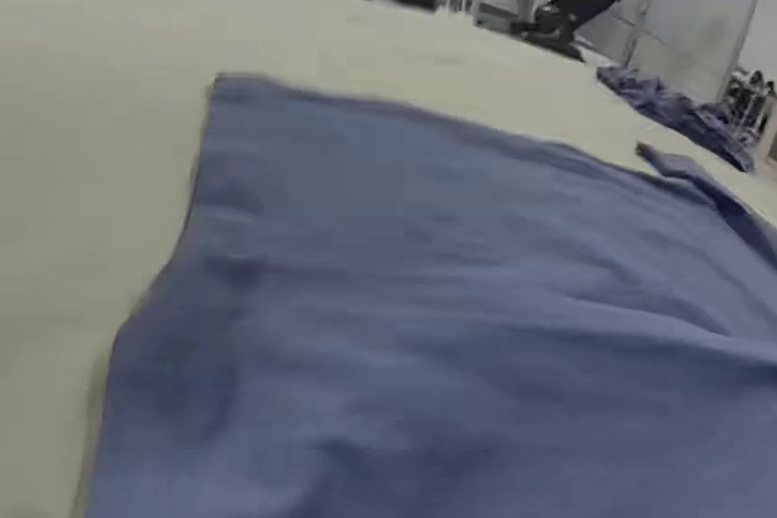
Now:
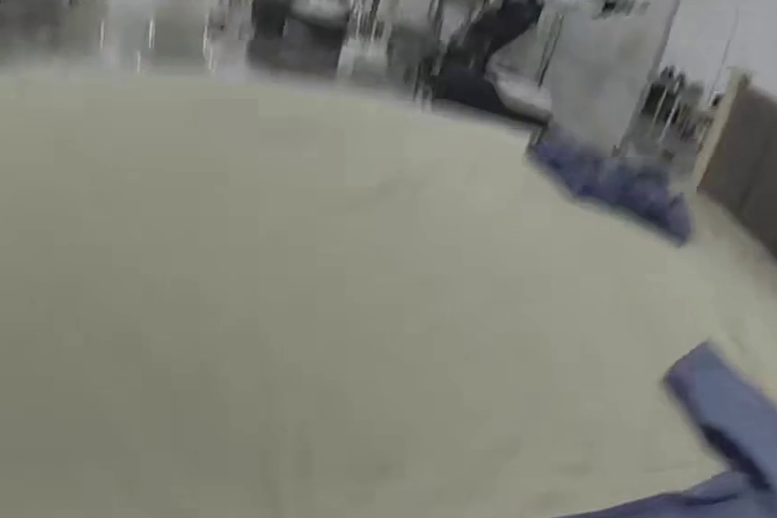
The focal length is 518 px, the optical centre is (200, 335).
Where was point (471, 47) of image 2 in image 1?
[557, 17]
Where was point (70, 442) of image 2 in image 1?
[175, 98]
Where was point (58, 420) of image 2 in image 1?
[166, 90]
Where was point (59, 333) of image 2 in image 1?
[169, 62]
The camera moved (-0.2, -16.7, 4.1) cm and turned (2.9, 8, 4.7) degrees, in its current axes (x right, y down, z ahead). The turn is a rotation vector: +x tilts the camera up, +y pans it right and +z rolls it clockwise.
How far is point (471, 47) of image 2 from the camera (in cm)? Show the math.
In image 1: (557, 17)
Lens distortion: too large to triangulate
Depth by eye ≈ 213.3 cm
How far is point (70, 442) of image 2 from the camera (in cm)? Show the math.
In image 1: (175, 98)
Lens distortion: too large to triangulate
Depth by eye ≈ 23.4 cm
